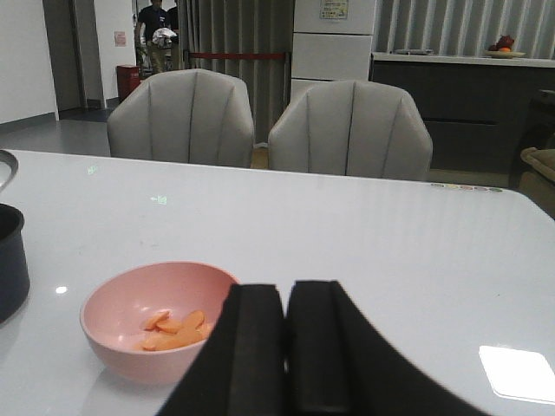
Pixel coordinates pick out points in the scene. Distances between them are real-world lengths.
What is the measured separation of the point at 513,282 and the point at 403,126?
785 millimetres

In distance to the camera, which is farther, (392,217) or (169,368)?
(392,217)

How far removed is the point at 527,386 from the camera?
1.209ft

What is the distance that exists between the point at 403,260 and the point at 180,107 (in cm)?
106.7

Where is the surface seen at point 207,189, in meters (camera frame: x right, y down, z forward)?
(-0.127, -0.016, 0.808)

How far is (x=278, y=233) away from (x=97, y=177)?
0.427 m

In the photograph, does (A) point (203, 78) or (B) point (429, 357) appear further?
(A) point (203, 78)

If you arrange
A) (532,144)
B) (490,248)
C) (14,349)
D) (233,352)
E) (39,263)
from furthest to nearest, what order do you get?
(532,144), (490,248), (39,263), (14,349), (233,352)

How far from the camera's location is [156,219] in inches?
26.40

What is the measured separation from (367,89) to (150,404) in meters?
1.175

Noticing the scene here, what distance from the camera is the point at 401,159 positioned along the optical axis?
1245mm

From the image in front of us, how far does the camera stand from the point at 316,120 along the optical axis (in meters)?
1.332

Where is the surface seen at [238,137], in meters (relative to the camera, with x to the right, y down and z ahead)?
(-0.111, -0.188, 1.323)

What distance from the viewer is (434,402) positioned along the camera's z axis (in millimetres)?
68

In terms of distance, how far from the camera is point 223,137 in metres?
1.383

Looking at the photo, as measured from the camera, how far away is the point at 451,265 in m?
0.566

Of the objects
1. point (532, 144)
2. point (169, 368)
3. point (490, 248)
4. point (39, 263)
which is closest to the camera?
point (169, 368)

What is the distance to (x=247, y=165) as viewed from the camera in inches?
52.61

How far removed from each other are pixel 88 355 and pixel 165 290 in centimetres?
8.6

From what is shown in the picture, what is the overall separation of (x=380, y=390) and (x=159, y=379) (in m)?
0.295

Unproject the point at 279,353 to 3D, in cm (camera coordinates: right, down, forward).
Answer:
(0.1, 3.1, 8.5)

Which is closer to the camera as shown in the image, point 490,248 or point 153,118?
point 490,248

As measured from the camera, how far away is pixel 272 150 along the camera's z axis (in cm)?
127.2
